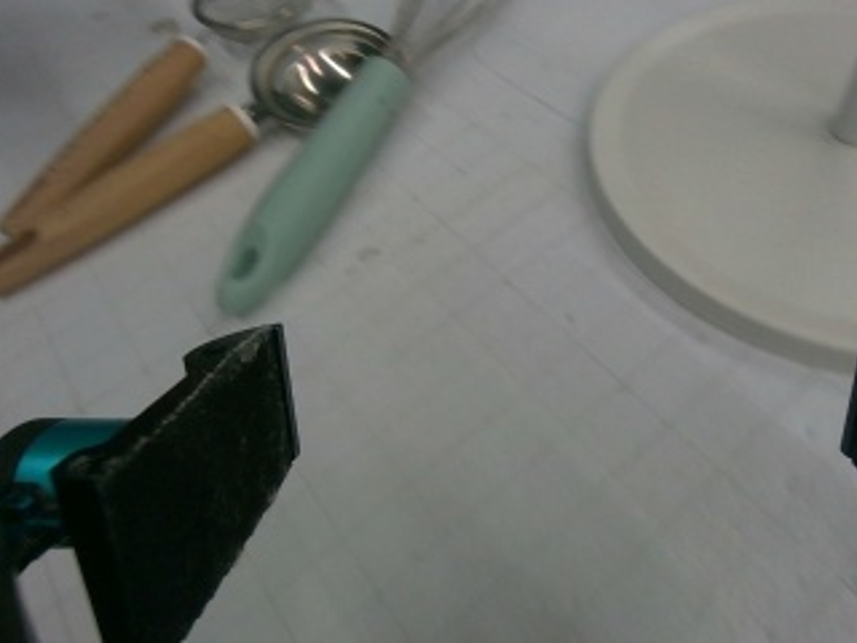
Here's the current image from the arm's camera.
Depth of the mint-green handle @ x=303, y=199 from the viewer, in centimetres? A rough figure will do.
22 cm
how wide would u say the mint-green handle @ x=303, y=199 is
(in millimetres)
25 mm
